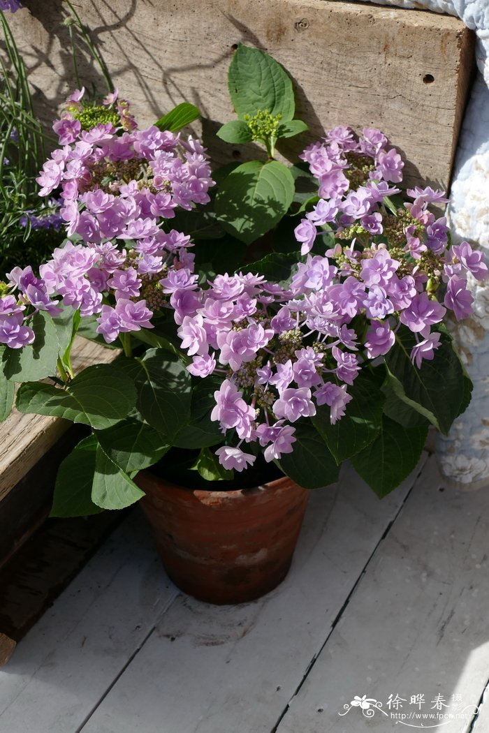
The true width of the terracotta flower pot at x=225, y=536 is seventeen centimetres.
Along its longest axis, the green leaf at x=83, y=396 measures twelve centimetres.
